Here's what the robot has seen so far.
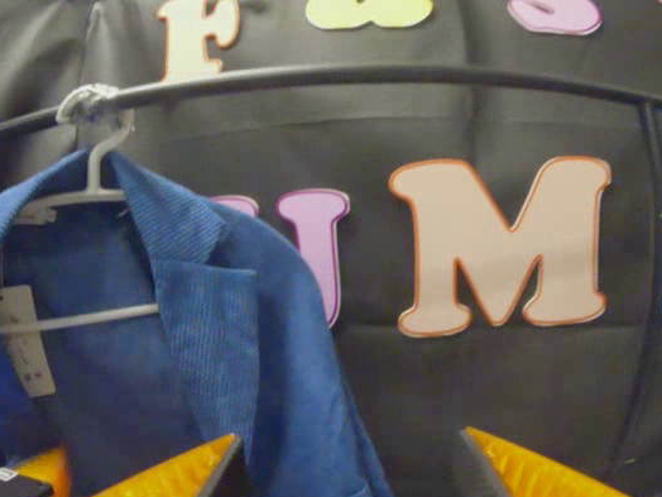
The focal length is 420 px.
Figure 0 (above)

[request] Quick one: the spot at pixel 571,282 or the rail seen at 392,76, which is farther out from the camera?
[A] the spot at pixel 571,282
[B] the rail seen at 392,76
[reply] [A] the spot at pixel 571,282
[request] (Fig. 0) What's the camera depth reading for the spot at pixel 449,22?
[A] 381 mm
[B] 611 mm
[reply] [B] 611 mm
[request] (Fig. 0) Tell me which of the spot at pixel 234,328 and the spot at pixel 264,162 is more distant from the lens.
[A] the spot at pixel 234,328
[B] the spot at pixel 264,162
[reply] [B] the spot at pixel 264,162
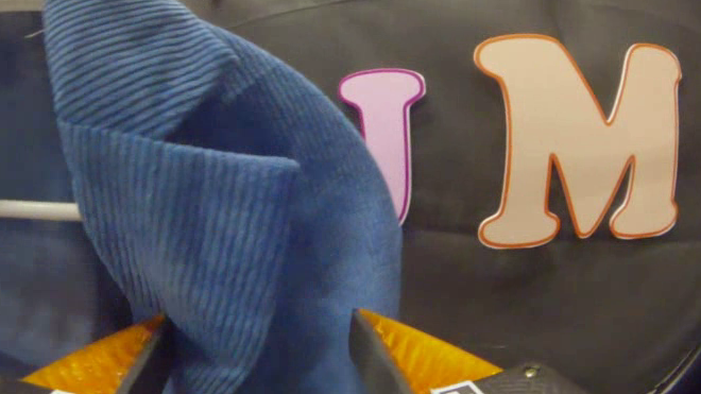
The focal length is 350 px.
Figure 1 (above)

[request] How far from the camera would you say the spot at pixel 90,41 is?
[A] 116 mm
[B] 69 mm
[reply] [B] 69 mm
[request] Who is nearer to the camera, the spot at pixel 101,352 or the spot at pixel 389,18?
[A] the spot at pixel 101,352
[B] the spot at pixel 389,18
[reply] [A] the spot at pixel 101,352
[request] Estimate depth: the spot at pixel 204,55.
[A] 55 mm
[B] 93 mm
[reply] [B] 93 mm
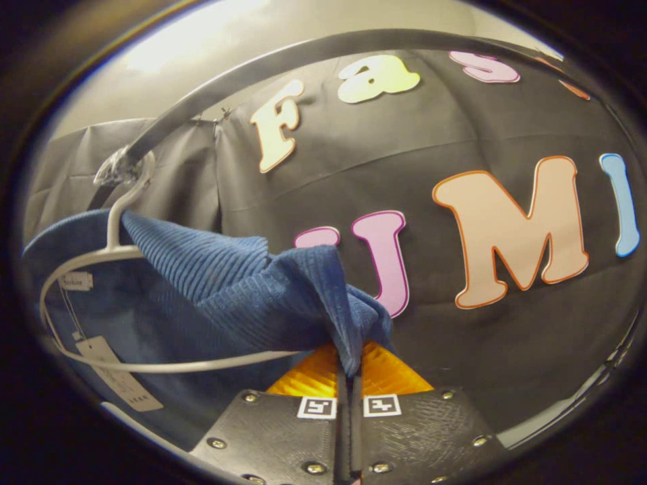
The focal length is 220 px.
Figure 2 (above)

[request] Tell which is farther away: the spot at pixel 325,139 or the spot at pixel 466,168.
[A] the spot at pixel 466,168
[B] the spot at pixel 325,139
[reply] [B] the spot at pixel 325,139
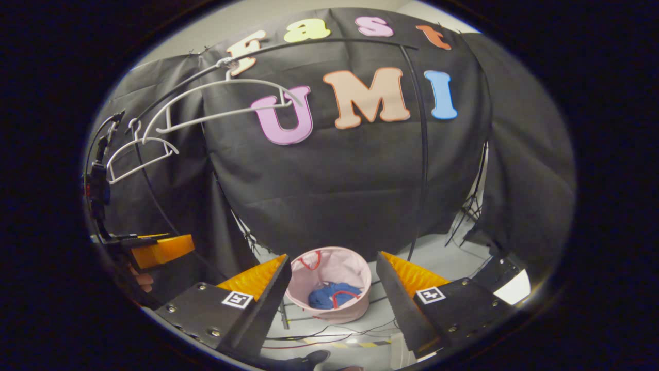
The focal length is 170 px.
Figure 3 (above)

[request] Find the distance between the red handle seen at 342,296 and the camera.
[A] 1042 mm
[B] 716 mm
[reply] [B] 716 mm
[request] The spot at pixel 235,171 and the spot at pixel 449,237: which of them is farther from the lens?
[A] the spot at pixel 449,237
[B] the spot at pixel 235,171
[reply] [A] the spot at pixel 449,237
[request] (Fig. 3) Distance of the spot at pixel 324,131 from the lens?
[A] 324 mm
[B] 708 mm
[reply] [B] 708 mm
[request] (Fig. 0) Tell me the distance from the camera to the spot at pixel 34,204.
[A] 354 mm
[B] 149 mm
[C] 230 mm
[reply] [C] 230 mm
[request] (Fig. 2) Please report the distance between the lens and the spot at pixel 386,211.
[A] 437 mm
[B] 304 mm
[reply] [A] 437 mm
